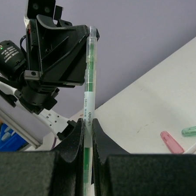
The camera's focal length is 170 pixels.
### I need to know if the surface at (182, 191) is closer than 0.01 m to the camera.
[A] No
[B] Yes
A

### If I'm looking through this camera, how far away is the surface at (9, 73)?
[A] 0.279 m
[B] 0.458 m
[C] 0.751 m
A

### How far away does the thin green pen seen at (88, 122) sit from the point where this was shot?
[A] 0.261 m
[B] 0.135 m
B

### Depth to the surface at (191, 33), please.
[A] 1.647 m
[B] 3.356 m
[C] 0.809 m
C

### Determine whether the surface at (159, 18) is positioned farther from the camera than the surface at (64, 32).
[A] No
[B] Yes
B

